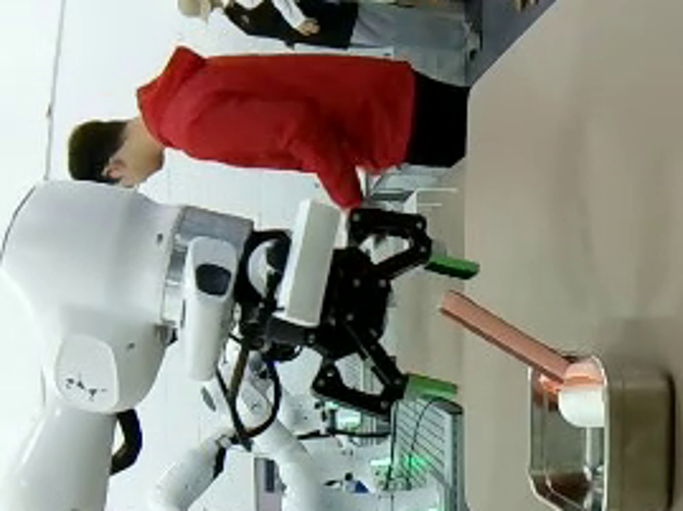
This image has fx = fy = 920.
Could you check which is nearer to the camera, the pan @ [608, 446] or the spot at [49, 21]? The pan @ [608, 446]
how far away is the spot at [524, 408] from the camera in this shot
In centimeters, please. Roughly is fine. 97 centimeters
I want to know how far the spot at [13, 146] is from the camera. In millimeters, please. 4509 millimeters
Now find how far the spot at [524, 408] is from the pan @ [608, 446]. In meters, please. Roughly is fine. 0.39 meters
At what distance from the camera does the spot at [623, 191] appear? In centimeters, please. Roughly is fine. 71 centimeters
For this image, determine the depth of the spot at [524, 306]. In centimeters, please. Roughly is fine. 99 centimeters
